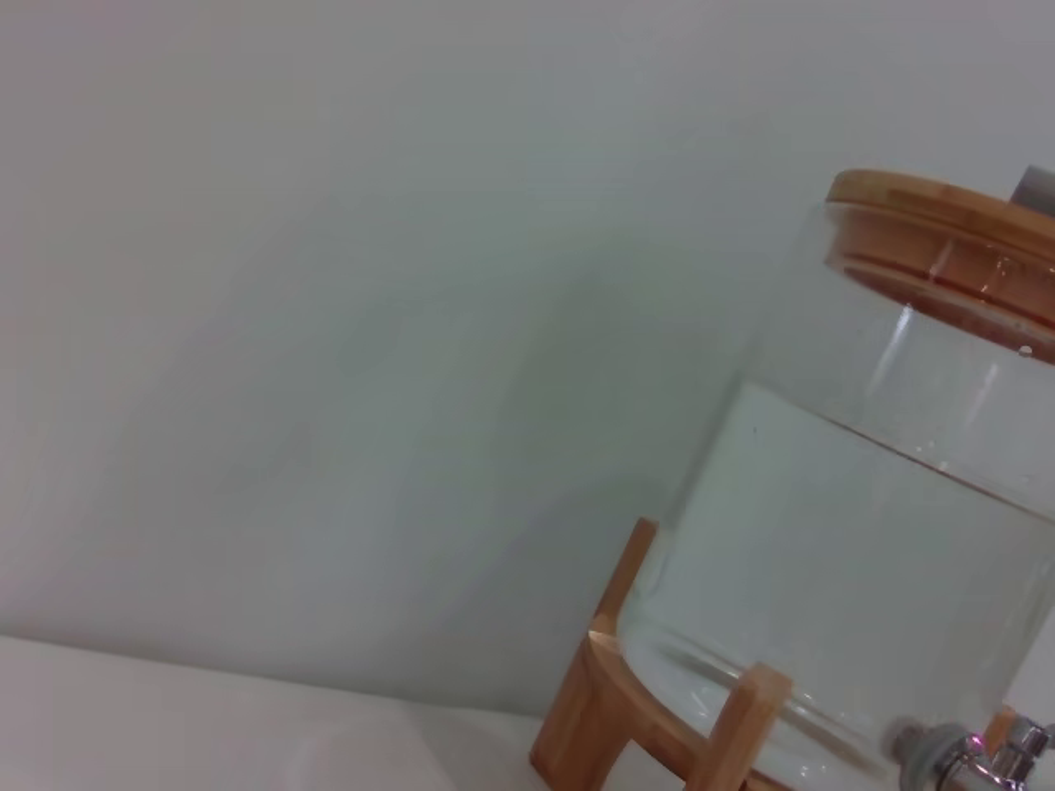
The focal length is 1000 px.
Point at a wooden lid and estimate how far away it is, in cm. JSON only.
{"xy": [948, 223], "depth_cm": 34.0}
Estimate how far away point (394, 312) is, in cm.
46.4
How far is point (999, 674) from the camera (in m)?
0.370
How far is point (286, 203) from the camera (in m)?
0.431
